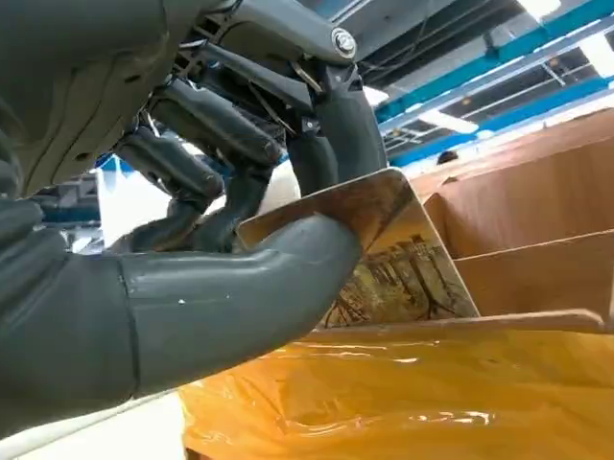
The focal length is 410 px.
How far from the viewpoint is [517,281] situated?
11.9cm

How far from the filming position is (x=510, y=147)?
21.8 cm

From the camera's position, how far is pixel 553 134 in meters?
0.201

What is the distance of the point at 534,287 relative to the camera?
11.6 cm

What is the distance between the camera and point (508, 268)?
120 millimetres

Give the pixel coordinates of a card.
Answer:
(391,260)
